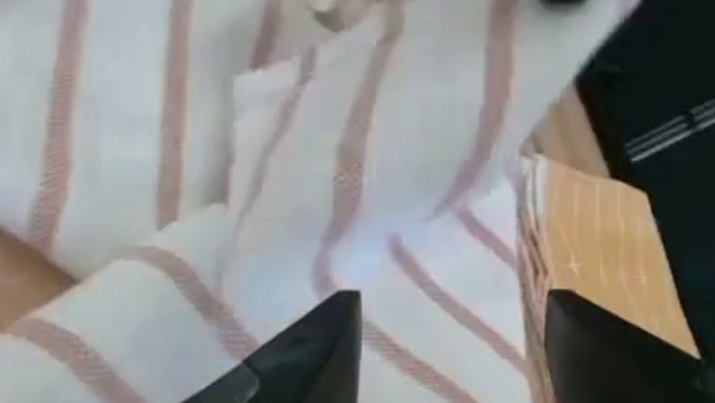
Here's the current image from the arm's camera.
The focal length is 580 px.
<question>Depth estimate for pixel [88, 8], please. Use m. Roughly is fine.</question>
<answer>Approximately 0.20 m</answer>
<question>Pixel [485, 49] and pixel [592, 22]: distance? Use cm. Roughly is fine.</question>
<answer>Approximately 3 cm</answer>
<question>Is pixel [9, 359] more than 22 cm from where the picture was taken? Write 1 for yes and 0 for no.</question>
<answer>0</answer>
